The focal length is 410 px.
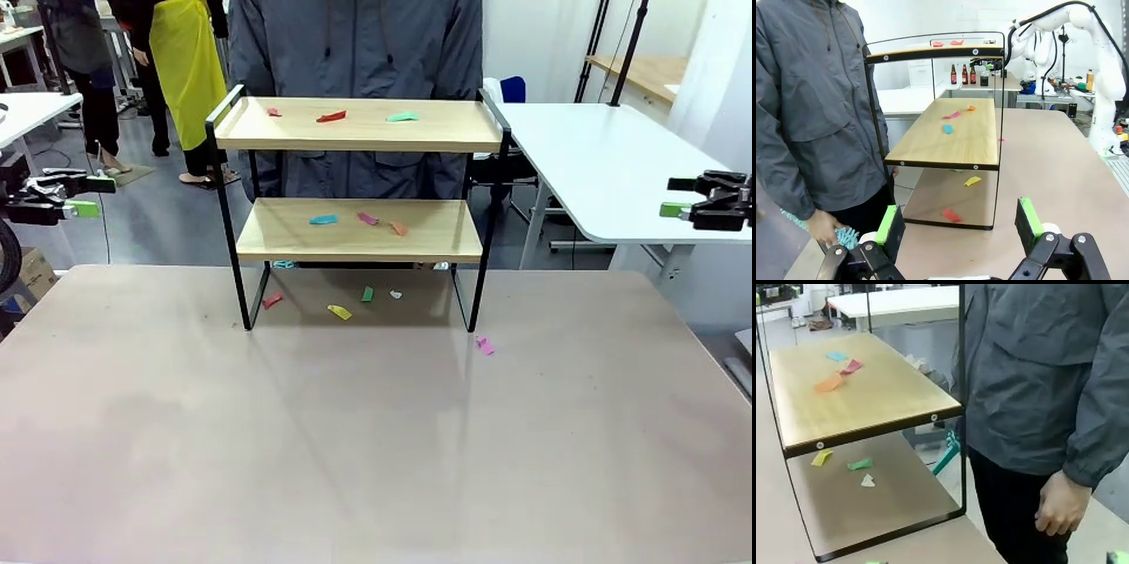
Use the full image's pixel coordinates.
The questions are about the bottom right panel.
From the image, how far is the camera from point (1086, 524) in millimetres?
1650

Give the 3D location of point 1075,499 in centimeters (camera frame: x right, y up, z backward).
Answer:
(20.6, -11.6, -59.9)

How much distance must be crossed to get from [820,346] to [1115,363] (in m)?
0.495

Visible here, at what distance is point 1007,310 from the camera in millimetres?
600

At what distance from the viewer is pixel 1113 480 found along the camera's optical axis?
6.479 ft

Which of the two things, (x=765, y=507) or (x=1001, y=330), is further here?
(x=1001, y=330)

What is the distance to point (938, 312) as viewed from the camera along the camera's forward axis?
1972 millimetres

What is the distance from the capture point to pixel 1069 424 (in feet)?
2.072

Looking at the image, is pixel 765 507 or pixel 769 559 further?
pixel 765 507

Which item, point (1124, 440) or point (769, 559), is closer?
point (769, 559)

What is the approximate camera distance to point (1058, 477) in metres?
0.615

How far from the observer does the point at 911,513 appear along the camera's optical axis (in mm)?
547

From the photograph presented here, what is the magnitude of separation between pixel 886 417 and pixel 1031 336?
0.882ft

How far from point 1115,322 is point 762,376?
3.070ft

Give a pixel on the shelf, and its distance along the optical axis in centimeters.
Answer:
(847, 394), 50.4 centimeters

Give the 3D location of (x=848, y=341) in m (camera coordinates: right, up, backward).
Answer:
(-0.173, 0.150, -0.721)

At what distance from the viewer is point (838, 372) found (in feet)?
1.891

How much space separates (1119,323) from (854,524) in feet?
1.447
